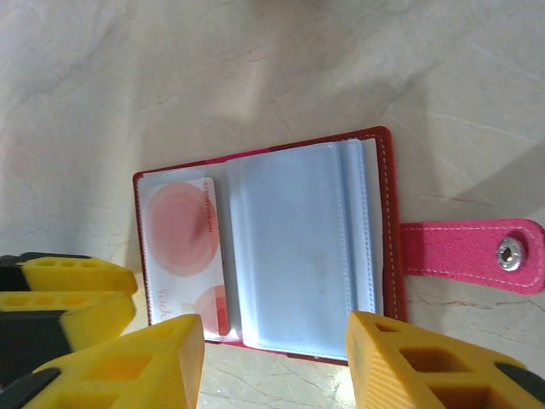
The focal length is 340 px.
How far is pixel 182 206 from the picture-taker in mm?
187

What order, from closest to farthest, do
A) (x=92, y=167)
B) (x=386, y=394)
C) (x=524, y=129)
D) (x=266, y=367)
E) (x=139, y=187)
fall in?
(x=386, y=394)
(x=524, y=129)
(x=266, y=367)
(x=139, y=187)
(x=92, y=167)

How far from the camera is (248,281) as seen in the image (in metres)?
0.169

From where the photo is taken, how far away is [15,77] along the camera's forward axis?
30.4 cm

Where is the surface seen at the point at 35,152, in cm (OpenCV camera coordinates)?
(-20.4, -4.6, 29.0)

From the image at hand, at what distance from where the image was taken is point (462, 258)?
128 millimetres

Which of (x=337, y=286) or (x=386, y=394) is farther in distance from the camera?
(x=337, y=286)

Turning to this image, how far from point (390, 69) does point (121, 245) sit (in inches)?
7.91

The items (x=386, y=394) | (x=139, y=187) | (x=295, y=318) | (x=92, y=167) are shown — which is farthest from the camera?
(x=92, y=167)

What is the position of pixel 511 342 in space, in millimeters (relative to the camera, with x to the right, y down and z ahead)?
(91, 51, 124)

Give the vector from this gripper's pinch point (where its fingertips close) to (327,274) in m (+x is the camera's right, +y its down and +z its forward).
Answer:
(0.024, -0.005, 0.054)

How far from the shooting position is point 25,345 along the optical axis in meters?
0.148

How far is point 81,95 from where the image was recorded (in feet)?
0.831

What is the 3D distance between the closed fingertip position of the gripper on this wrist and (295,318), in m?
0.066

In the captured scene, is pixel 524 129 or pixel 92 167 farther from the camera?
pixel 92 167

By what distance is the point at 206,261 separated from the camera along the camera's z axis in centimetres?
18.1

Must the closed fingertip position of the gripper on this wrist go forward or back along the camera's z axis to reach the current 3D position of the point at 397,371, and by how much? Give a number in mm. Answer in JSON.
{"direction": "back", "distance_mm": 32}

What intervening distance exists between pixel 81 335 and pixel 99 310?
0.013m

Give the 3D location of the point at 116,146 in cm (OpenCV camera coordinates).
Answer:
(-10.7, -4.1, 23.4)

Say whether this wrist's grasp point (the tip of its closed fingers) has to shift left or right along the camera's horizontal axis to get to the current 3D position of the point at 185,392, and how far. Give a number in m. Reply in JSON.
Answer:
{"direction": "left", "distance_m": 0.021}

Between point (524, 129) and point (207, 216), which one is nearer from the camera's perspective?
point (524, 129)

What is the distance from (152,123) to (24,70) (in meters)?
0.177

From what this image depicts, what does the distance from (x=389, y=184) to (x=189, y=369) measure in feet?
0.341

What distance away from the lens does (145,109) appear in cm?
21.8

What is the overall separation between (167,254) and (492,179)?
0.163 m

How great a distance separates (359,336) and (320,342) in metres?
0.073

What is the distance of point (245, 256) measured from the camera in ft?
0.557
